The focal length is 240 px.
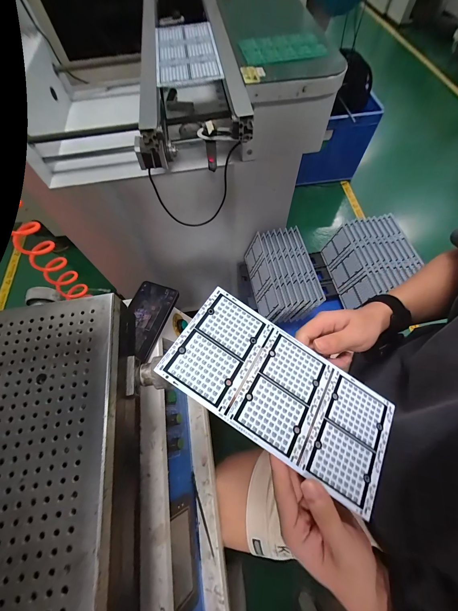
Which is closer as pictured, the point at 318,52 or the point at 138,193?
the point at 318,52

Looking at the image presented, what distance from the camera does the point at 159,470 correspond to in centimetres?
34.0

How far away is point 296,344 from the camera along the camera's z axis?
28.0cm

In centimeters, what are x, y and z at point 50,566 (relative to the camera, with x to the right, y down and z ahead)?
(-11.9, 17.3, 16.2)

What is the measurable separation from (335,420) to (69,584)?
24.4 cm

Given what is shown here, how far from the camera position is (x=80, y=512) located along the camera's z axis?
17.4cm

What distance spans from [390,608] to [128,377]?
1.052 ft

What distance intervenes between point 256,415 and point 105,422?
13.6cm

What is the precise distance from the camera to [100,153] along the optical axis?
1.745 ft

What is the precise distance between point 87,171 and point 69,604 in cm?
65.5

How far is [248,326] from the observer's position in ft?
0.903

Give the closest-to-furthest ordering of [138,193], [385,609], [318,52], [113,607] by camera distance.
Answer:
[385,609]
[113,607]
[318,52]
[138,193]

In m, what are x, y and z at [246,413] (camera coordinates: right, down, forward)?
(0.018, 0.106, 0.238)

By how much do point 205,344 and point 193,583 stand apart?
0.408 meters

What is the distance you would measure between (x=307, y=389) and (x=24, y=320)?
0.299m

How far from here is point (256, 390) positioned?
249 millimetres

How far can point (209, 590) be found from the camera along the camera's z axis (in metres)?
0.390

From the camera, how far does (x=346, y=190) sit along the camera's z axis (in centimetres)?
154.9

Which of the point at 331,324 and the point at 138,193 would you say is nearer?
the point at 331,324

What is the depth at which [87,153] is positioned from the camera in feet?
1.741

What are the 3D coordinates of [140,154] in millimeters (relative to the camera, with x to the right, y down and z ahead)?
(-157, -267, 430)

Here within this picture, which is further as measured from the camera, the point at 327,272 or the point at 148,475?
the point at 327,272

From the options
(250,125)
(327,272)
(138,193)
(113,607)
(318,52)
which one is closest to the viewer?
(113,607)
